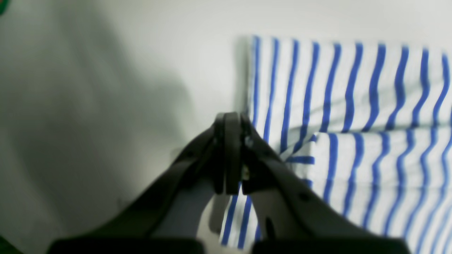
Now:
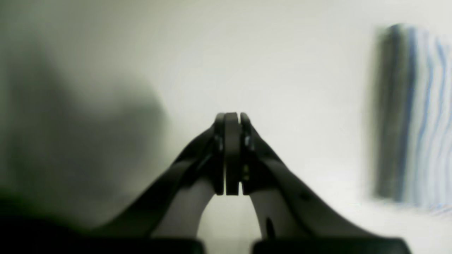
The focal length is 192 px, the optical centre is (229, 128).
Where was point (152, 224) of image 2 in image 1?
on the gripper
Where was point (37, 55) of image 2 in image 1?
[42, 151]
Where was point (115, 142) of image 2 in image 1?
hidden
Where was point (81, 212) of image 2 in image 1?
out of view
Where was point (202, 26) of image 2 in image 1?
[186, 98]
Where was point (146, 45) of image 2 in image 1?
[132, 129]
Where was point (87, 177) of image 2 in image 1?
out of view
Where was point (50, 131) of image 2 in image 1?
[70, 221]
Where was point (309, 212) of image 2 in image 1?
on the gripper
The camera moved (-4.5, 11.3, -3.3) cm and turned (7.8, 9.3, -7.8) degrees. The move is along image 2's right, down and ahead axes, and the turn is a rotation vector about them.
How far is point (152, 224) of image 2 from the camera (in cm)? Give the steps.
Same point in image 1: it moves with the camera, so can't triangulate
Estimated depth ≈ 5.3 cm
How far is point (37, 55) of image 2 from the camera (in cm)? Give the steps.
Same point in image 1: (42, 151)
Lens distortion: too large to triangulate
Estimated depth ≈ 22.8 cm
